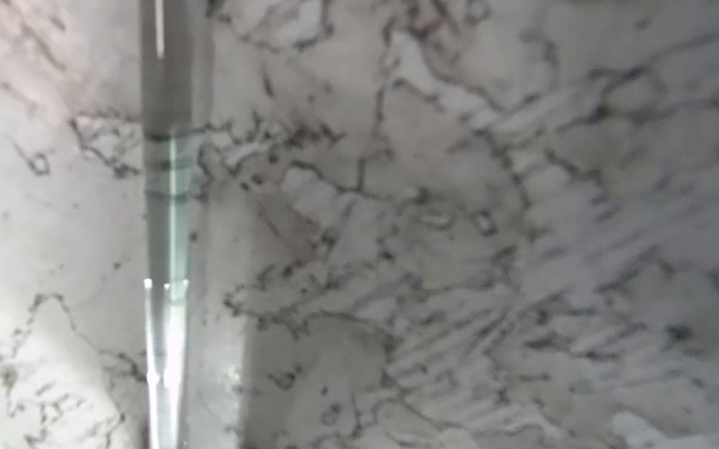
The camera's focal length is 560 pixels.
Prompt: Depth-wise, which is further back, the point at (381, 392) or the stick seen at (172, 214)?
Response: the point at (381, 392)

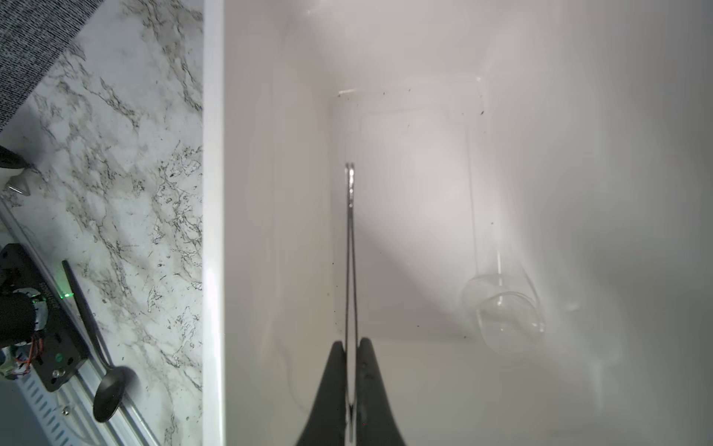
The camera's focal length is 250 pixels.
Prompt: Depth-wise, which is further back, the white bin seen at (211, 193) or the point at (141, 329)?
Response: the point at (141, 329)

